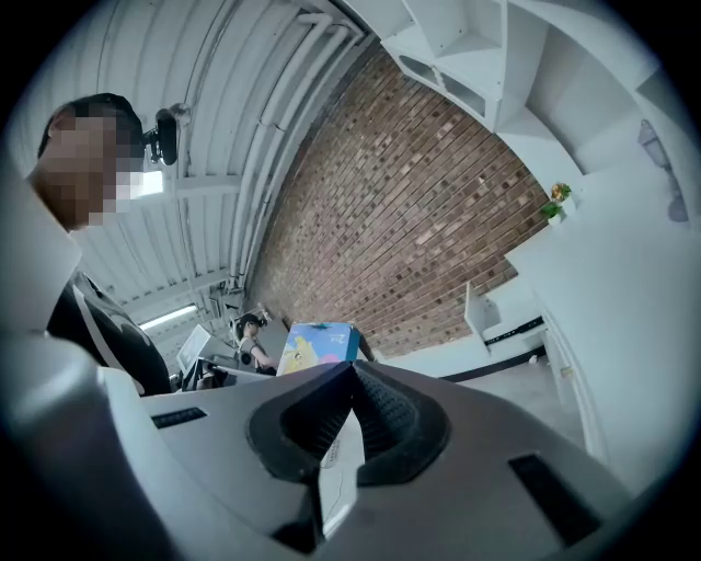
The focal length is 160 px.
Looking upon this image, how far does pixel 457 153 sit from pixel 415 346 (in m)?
1.403

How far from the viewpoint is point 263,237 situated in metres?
2.287

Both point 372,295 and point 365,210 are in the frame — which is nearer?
point 365,210

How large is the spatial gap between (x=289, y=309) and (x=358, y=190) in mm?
1946

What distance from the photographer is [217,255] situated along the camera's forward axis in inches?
94.48

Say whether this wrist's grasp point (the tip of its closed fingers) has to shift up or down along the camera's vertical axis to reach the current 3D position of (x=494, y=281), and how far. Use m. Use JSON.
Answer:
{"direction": "up", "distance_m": 0.042}

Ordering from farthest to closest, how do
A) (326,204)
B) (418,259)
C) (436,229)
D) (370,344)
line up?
(370,344)
(326,204)
(418,259)
(436,229)

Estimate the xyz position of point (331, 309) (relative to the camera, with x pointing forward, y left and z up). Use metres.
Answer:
(1.791, 0.218, -0.333)

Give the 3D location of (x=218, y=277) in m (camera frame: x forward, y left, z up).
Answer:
(2.689, 2.543, 0.026)

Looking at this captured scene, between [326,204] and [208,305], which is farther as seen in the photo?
[208,305]

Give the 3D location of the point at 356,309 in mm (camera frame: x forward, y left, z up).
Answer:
(1562, -50, -290)

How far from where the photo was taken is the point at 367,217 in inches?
47.47

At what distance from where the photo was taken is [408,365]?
1353mm

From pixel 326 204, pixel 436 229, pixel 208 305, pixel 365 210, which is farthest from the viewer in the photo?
pixel 208 305

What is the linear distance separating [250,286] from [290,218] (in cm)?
230.1

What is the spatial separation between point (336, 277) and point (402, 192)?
0.947 metres

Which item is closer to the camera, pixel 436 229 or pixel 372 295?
pixel 436 229

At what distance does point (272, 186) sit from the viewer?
157.9cm

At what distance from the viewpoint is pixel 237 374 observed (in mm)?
152

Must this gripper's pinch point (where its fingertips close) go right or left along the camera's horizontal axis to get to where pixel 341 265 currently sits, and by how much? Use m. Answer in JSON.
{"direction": "left", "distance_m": 0.085}

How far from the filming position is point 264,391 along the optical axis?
0.061m

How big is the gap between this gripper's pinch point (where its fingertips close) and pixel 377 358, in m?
1.700

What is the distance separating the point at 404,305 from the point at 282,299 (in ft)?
6.341

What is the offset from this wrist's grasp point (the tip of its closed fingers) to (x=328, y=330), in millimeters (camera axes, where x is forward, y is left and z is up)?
(67, 18, -2)

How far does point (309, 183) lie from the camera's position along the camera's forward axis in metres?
1.440

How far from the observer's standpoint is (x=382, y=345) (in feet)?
4.933

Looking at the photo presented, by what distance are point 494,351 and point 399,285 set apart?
2.581 feet
